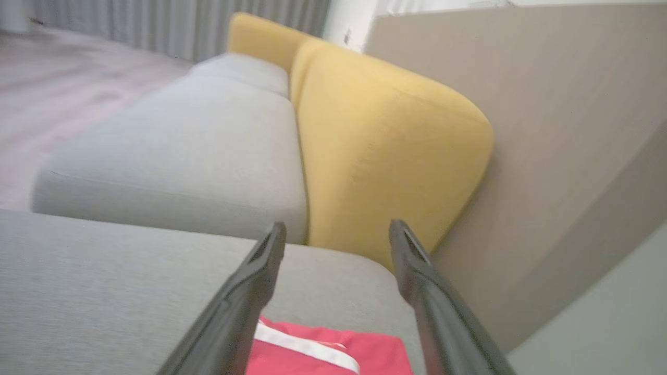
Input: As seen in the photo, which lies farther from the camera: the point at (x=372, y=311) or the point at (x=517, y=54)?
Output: the point at (x=517, y=54)
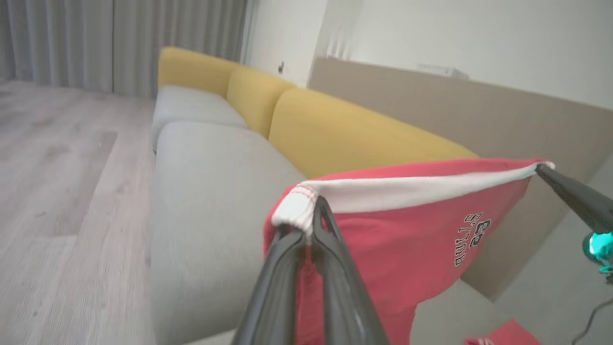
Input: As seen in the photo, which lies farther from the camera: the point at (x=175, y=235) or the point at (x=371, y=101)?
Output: the point at (x=371, y=101)
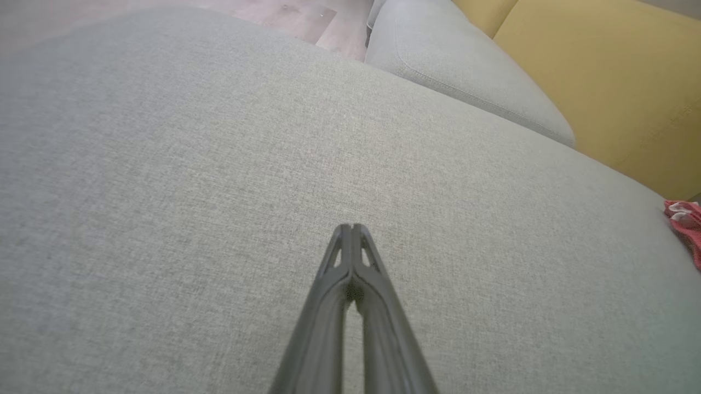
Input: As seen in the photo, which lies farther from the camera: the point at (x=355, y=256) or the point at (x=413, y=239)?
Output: the point at (x=413, y=239)
